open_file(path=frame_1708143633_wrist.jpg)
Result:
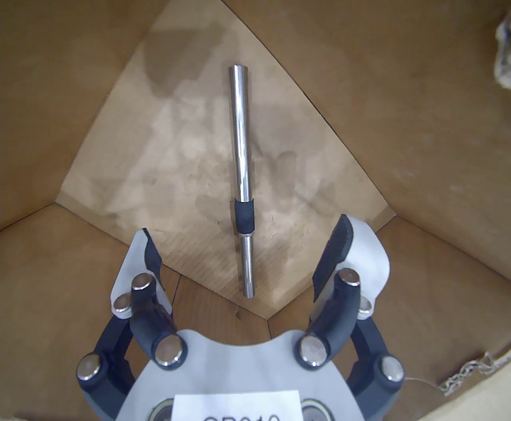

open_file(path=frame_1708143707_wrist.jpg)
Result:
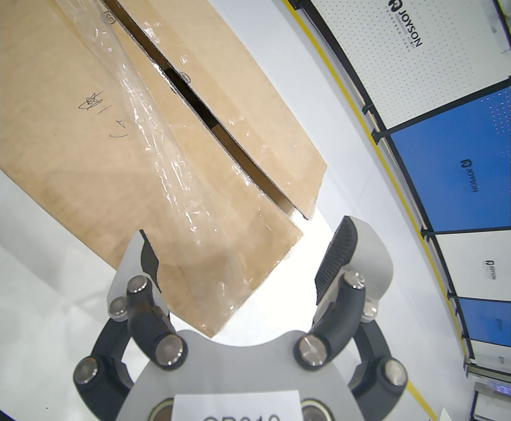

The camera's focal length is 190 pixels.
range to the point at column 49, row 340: 0.210 m
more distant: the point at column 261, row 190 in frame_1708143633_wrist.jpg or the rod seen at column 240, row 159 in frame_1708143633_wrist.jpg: the point at column 261, row 190 in frame_1708143633_wrist.jpg
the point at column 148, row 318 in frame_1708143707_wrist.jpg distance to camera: 0.068 m
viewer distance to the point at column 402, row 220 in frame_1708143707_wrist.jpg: 1.980 m
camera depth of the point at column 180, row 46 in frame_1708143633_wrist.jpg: 0.132 m
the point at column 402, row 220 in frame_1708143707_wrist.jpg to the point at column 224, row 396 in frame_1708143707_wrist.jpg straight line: 2.551 m
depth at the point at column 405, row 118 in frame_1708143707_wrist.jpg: 1.698 m
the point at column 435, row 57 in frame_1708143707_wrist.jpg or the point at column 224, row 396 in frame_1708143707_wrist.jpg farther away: the point at column 435, row 57 in frame_1708143707_wrist.jpg
